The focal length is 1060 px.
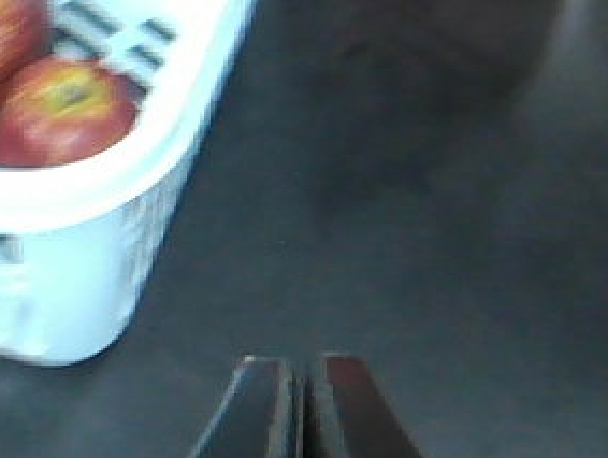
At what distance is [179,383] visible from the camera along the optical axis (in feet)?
1.441

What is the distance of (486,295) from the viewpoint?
478mm

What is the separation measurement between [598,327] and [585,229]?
2.06 inches

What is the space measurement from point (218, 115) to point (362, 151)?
0.073 meters

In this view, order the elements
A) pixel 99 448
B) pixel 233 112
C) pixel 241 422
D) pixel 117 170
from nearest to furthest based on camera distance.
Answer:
pixel 241 422, pixel 117 170, pixel 99 448, pixel 233 112

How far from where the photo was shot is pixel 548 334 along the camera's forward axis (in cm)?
47.1

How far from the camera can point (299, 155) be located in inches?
20.06

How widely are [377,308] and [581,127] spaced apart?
15.6 centimetres

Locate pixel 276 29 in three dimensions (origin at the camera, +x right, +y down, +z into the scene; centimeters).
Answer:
(-1.4, -10.5, 55.7)

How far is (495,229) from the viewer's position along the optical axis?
499mm

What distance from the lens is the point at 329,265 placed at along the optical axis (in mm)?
476

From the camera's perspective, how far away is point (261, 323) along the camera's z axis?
0.457m

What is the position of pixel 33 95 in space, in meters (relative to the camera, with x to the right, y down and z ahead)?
(-0.103, -0.051, 0.405)

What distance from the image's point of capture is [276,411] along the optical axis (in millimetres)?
102

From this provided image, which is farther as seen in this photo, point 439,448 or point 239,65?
point 239,65

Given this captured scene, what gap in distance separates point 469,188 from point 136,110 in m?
0.171

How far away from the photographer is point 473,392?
453 mm

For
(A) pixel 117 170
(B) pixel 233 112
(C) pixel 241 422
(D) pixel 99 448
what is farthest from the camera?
(B) pixel 233 112

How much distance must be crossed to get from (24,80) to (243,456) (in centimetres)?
34.4

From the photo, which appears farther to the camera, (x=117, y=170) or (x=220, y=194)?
(x=220, y=194)

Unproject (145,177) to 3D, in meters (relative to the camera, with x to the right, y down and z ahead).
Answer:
(-0.045, -0.015, 0.303)

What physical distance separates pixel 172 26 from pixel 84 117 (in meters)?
0.145

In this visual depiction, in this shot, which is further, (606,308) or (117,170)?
(606,308)
